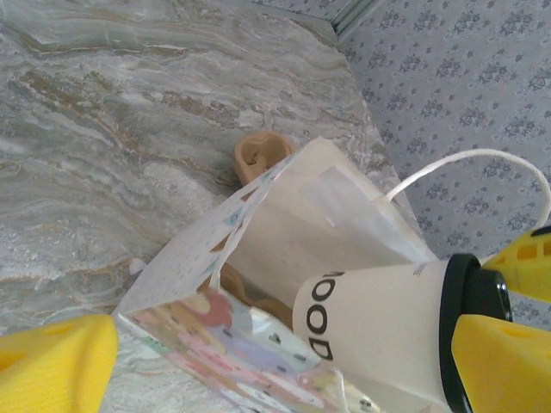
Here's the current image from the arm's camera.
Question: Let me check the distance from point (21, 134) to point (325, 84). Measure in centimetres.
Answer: I'd say 53.9cm.

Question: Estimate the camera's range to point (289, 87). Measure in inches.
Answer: It's 24.9in away.

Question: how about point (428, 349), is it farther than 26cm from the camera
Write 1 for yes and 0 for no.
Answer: 0

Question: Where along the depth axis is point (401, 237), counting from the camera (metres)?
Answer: 0.246m, roughly.

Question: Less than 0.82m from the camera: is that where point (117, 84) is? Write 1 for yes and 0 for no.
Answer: 1

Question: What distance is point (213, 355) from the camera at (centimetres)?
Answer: Maybe 24.2cm.

